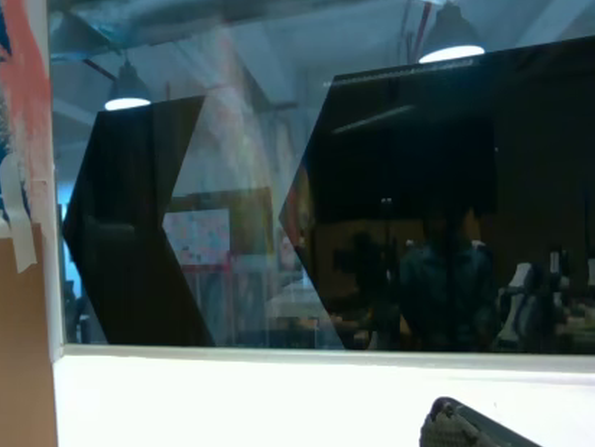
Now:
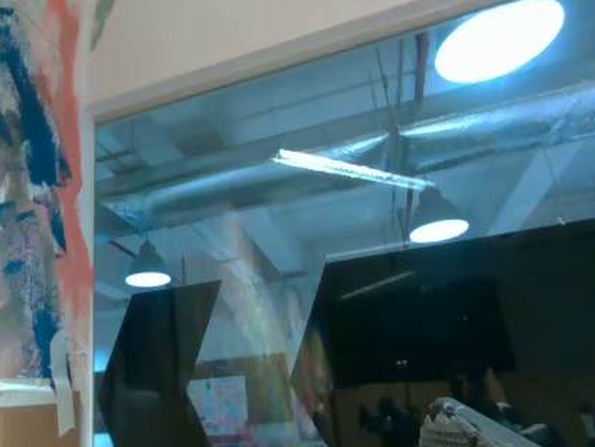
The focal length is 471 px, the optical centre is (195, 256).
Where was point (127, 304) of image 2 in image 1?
[93, 124]
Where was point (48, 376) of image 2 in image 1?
out of view
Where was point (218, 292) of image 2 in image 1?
[201, 110]
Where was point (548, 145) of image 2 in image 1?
out of view
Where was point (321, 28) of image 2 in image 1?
out of view
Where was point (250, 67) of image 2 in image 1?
out of view
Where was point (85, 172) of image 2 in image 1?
out of view
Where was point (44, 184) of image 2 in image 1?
out of view
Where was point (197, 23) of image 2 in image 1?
out of view
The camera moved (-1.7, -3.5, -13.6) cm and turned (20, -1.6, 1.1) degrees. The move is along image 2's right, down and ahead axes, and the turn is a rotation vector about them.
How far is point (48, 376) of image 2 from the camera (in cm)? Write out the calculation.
Same point in image 1: out of view, so can't triangulate
Estimated depth ≈ 87.8 cm
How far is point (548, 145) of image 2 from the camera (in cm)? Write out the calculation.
Same point in image 1: out of view, so can't triangulate
Estimated depth ≈ 80.5 cm
